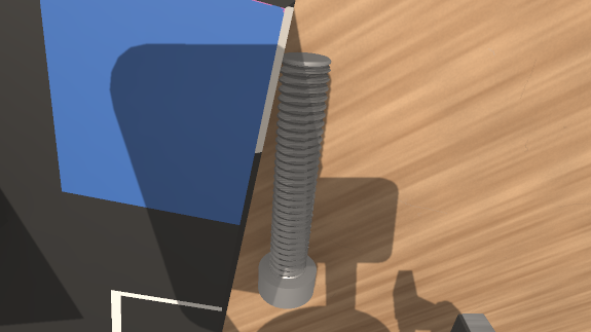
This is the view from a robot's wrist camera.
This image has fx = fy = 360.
### Along the approach vector, what's the offset from the TCP to the bolt? Round it.
approximately 2 inches

### right shift needed to reach the box at <112, 164>? (Y/N)
N

